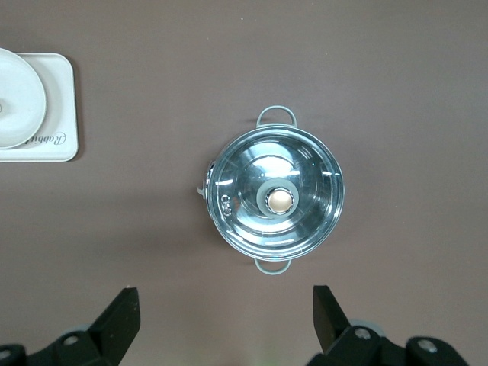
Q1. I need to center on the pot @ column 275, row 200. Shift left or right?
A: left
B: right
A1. B

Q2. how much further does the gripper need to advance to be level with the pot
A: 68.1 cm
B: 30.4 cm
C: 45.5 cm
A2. B

